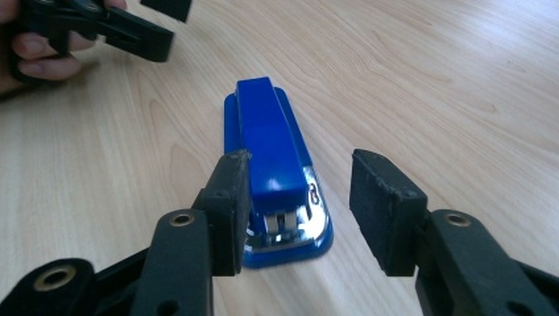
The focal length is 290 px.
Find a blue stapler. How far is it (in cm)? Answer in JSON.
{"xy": [290, 236], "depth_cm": 14.6}
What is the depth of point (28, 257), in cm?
16.1
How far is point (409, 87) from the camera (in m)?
0.237
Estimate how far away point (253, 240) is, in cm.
14.5
